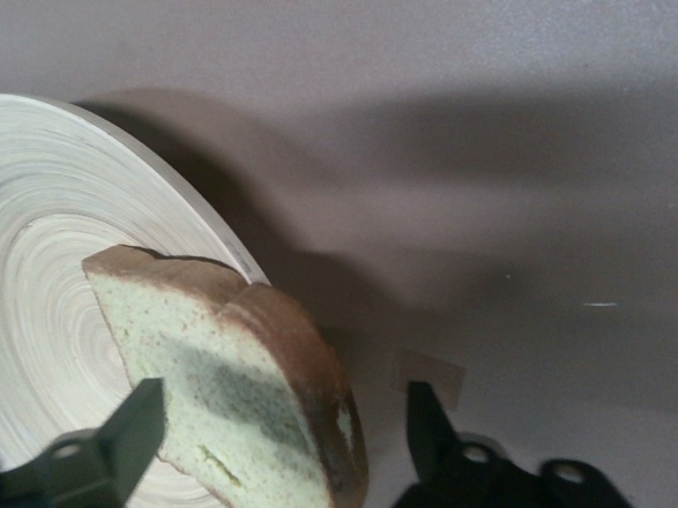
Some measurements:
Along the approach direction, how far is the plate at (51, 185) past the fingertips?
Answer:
That'd be 61 millimeters.
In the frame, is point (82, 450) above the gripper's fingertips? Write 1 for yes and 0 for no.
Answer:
0.
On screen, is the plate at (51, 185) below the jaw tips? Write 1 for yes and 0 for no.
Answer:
0.
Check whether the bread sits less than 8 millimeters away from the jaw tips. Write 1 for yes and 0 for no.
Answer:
0
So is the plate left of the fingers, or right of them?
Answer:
Pretty sure it's left.
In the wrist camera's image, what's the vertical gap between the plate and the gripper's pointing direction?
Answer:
76 millimeters up in the wrist view.
